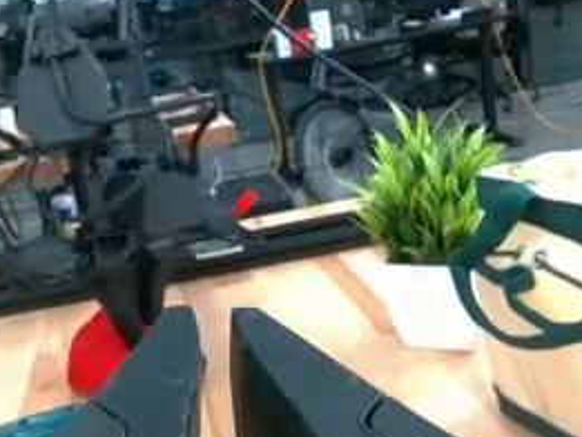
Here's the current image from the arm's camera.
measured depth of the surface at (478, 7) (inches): 182.4
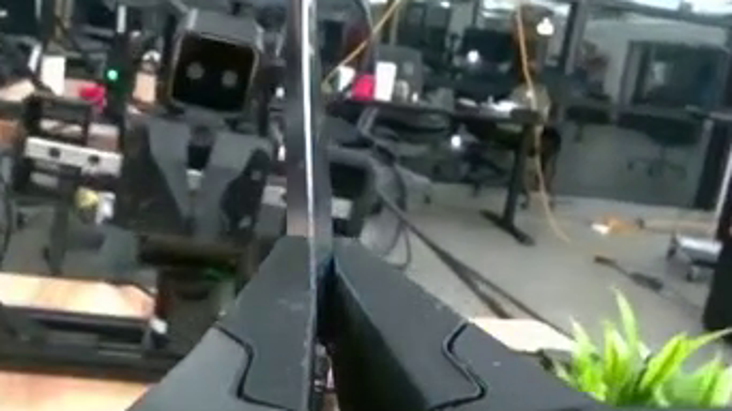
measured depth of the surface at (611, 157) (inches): 199.1
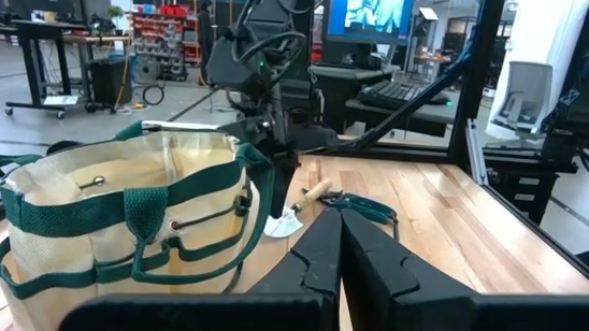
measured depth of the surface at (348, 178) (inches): 24.4
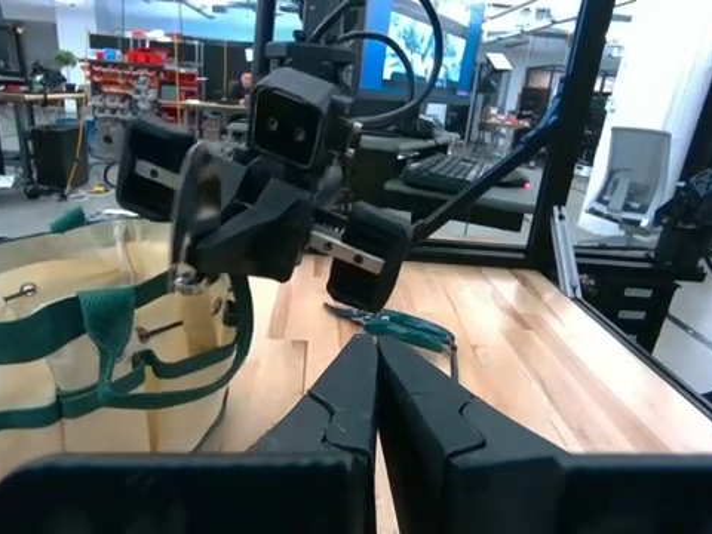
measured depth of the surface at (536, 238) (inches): 29.2
